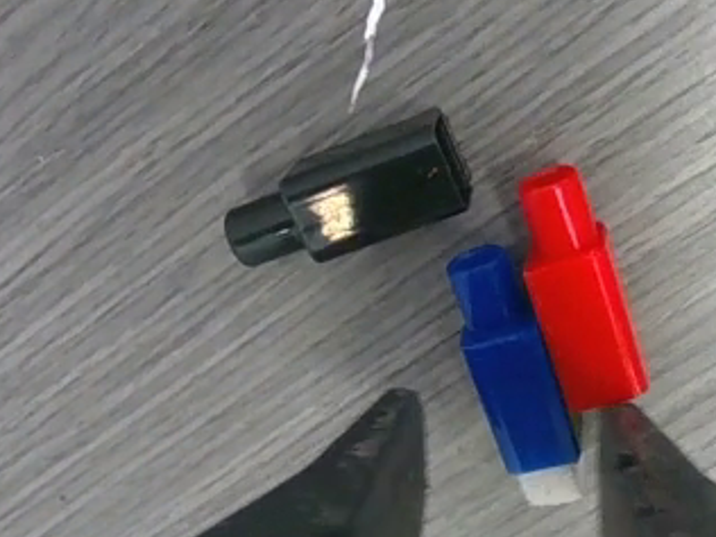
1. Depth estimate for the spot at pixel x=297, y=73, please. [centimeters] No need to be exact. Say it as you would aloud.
fourteen centimetres
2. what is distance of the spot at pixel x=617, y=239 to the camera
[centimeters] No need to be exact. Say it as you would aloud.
fourteen centimetres
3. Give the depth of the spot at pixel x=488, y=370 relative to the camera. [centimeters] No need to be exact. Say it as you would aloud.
fourteen centimetres
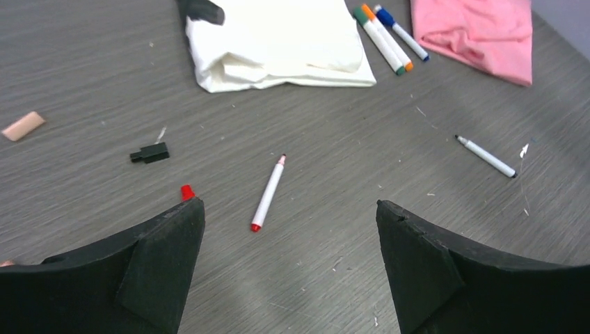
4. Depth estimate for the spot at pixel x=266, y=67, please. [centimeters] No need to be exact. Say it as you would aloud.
thirty-four centimetres
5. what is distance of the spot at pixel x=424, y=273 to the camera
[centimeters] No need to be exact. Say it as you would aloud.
nine centimetres
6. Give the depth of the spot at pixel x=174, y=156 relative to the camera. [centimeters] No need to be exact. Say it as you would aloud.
twenty-nine centimetres
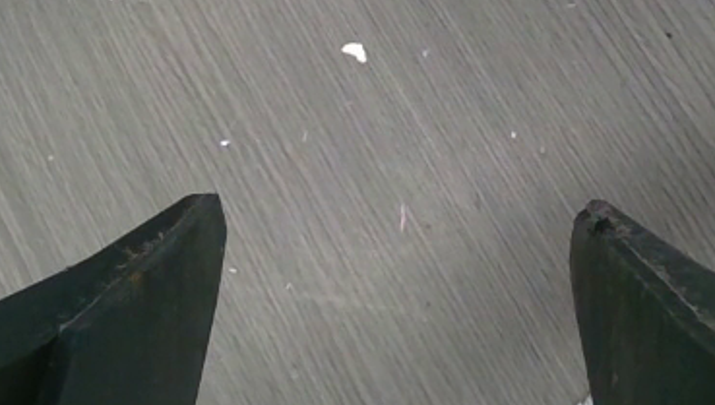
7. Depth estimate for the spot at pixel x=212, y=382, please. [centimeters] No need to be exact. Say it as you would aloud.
thirty-three centimetres
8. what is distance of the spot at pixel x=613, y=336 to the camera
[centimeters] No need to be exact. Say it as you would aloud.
twelve centimetres
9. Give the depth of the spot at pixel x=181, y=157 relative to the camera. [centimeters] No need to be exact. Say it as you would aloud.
thirty-four centimetres
